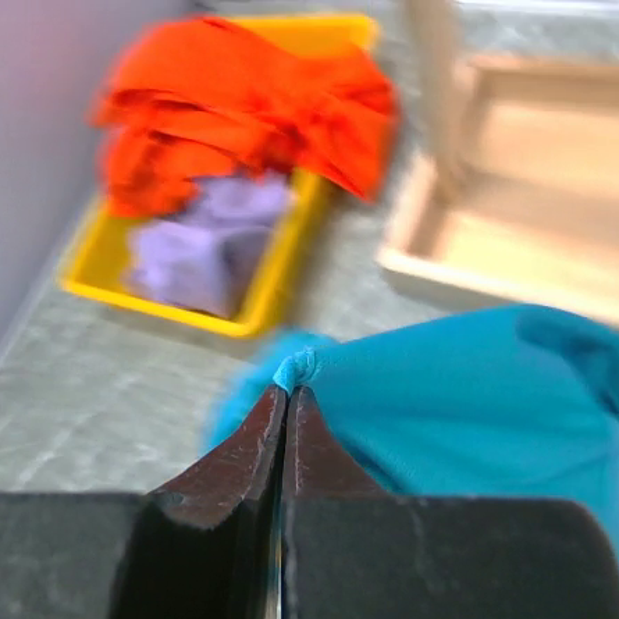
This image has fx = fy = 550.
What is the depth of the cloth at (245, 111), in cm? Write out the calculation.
Physical size ≈ 32.6 cm
Edge pixels: (97, 123), (395, 99)
Size in the image = √((395 − 97)² + (123 − 99)²) = 299 px
Distance = focal length × physical size ÷ size in the image = 550 × 32.6 ÷ 299 = 60.0 cm
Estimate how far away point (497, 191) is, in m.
0.51
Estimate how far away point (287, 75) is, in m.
0.58
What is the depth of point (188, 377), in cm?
56.1
